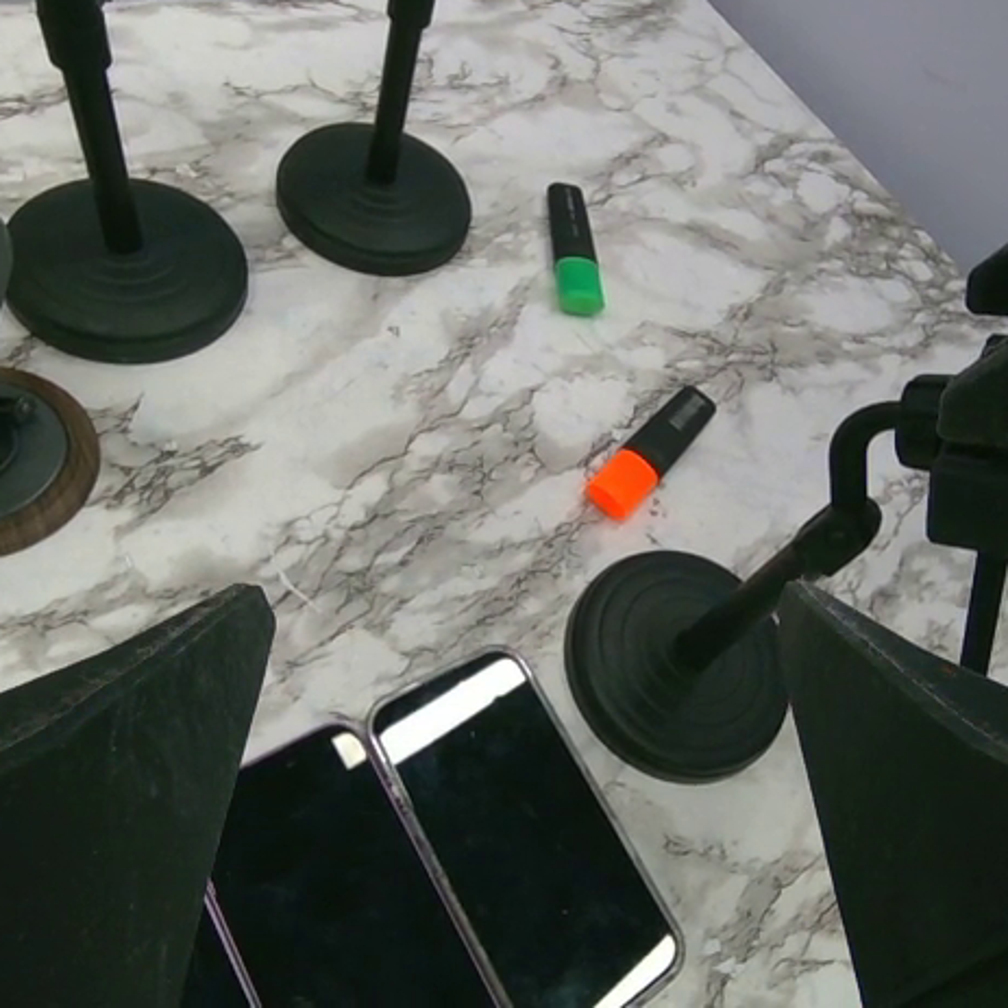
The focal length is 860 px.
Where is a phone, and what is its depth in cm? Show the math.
Pixel: (551, 893)
Edge pixels: (447, 887), (603, 804)
Span in the image = sqrt((603 - 447)**2 + (887 - 804)**2) = 177 px
Actual span ~ 7.1 cm
Distance from the camera = focal length * actual span / span in the image = 860 * 7.1 / 177 = 34.5 cm
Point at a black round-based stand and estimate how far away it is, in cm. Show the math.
Pixel: (689, 719)
Edge pixels: (604, 572), (749, 765)
Span in the image = sqrt((749 - 604)**2 + (765 - 572)**2) = 241 px
Actual span ~ 11.0 cm
Distance from the camera = focal length * actual span / span in the image = 860 * 11.0 / 241 = 39.3 cm
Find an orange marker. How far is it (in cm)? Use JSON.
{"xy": [630, 475], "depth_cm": 44.2}
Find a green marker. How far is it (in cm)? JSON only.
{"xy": [571, 236], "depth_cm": 52.3}
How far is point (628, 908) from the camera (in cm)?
33.9
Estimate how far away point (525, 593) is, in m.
0.406
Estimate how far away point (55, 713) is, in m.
0.089
